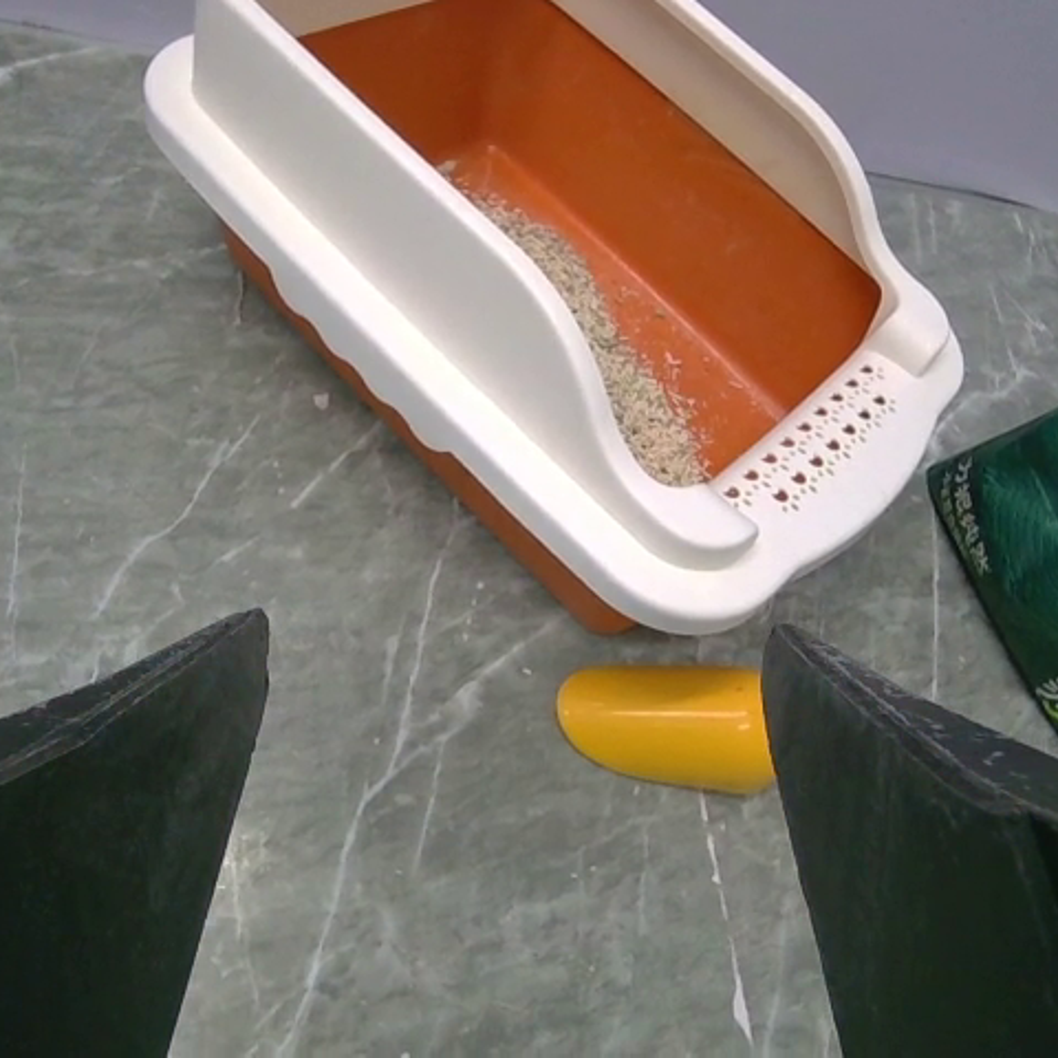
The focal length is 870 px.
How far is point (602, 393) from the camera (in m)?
0.333
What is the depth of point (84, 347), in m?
0.444
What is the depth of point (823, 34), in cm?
64.2
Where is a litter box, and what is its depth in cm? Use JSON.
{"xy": [710, 197], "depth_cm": 51.8}
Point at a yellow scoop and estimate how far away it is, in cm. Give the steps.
Location: (686, 726)
Edge pixels: (666, 668), (666, 781)
Size in pixels = 781 - 668 = 113 px
True size ≈ 5.3 cm
Depth = focal length * true size / size in pixels = 870 * 5.3 / 113 = 40.8 cm
